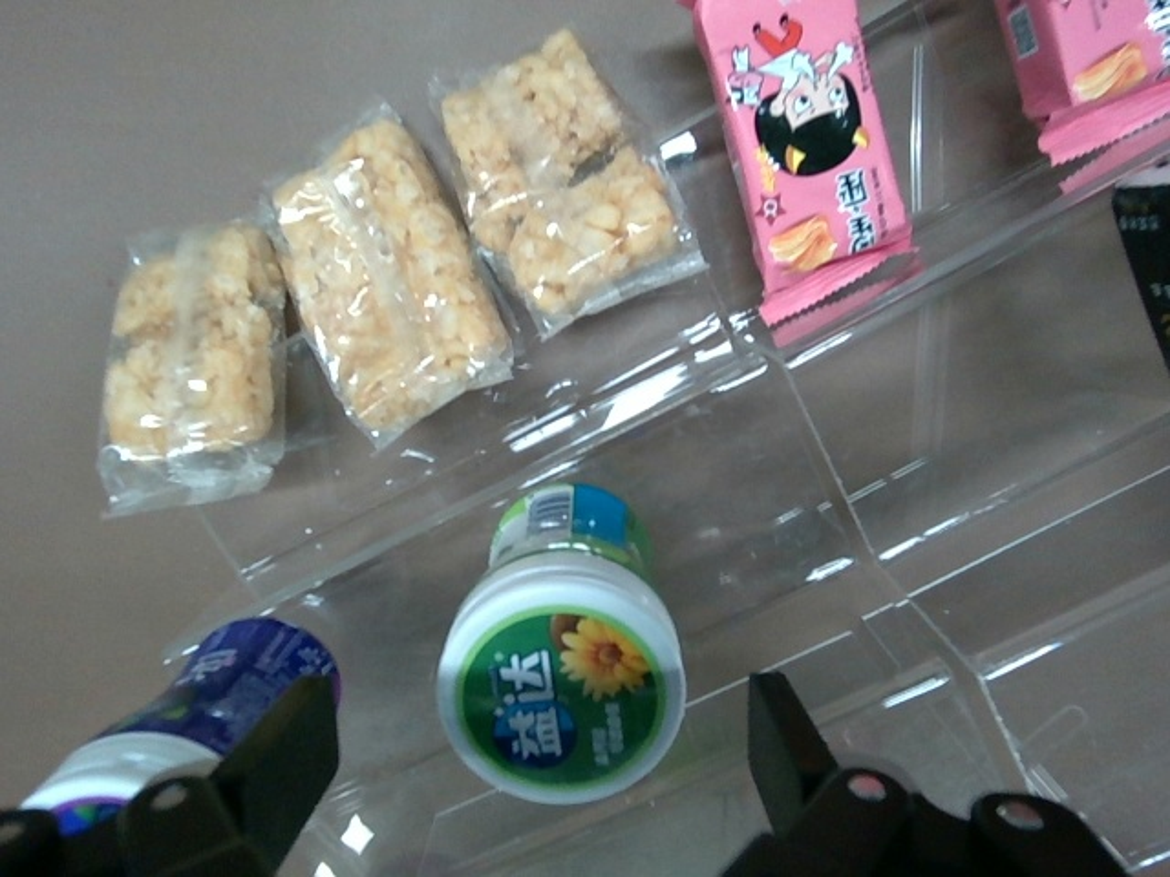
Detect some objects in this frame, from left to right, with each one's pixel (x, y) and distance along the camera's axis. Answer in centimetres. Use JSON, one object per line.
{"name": "pink snack package", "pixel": [792, 81], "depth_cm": 22.2}
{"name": "clear plastic tray", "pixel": [925, 499], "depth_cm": 31.8}
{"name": "pink snack package", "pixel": [1092, 73], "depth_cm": 22.1}

